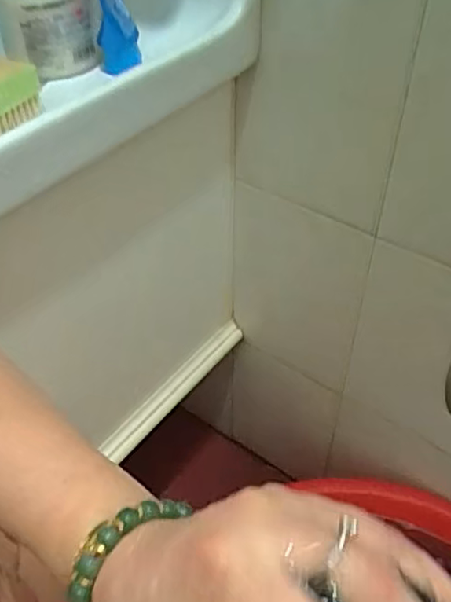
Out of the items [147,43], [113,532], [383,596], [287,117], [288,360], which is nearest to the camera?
[383,596]

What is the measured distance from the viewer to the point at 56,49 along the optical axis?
23.66 inches

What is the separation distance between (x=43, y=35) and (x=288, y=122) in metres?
0.307

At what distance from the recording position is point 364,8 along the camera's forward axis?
0.513 meters

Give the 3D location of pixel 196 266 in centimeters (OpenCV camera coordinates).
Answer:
(-3.8, -4.5, 80.0)

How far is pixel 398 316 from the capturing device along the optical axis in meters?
0.742

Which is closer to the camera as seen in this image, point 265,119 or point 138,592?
point 138,592

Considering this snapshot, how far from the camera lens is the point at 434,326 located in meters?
0.718

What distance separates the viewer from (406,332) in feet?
2.470

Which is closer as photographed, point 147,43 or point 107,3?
point 107,3

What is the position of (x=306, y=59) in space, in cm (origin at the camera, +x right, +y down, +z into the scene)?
(8.3, -24.9, 63.7)

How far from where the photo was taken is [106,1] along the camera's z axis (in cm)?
58.0

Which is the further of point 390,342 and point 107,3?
point 390,342

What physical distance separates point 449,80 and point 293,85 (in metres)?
0.213

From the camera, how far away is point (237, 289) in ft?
2.910

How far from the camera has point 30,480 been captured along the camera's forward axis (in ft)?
0.917

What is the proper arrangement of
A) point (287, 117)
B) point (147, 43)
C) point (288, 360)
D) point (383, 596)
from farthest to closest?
point (288, 360)
point (287, 117)
point (147, 43)
point (383, 596)

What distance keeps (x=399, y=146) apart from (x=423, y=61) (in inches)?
3.18

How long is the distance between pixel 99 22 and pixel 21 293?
271mm

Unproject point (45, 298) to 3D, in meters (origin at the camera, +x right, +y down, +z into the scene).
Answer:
(-0.177, -0.003, 0.606)

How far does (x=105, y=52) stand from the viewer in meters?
0.602

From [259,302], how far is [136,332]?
0.660 ft

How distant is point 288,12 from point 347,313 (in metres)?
0.374
